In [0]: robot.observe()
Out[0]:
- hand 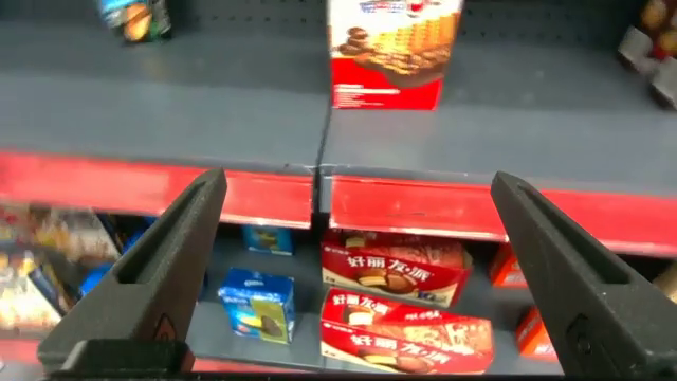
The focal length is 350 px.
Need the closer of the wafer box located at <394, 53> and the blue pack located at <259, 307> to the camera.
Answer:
the wafer box
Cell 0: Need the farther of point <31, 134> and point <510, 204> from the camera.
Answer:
point <31, 134>
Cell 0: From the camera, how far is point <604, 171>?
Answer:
approximately 0.273 m
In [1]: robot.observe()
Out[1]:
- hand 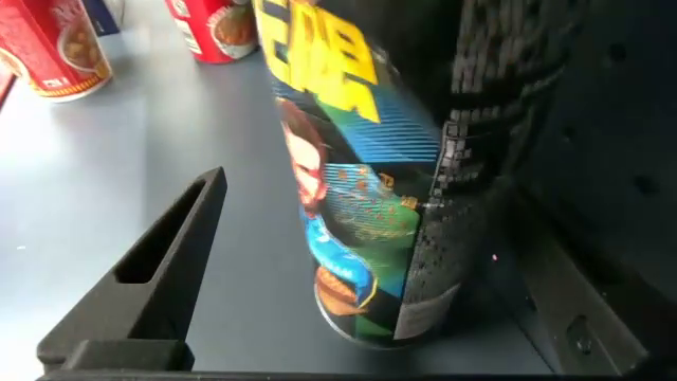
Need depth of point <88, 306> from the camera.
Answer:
approximately 0.070 m
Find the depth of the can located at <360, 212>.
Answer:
approximately 0.087 m
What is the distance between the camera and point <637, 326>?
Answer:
approximately 0.067 m
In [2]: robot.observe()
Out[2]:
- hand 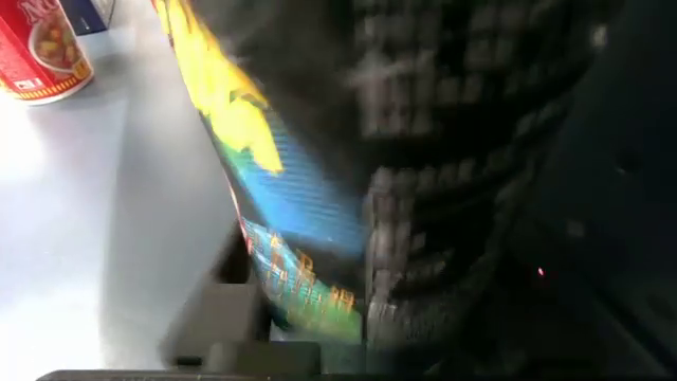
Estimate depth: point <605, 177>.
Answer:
approximately 0.086 m
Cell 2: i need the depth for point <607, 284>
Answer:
approximately 0.092 m
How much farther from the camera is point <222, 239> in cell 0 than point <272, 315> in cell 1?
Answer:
0.487 m
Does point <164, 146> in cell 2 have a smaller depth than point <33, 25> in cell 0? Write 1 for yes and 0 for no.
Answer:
1
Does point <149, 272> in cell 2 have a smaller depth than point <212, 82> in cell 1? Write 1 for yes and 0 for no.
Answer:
1
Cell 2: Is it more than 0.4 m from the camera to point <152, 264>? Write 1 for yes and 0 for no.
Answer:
0
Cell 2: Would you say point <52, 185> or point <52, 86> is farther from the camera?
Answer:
point <52, 86>
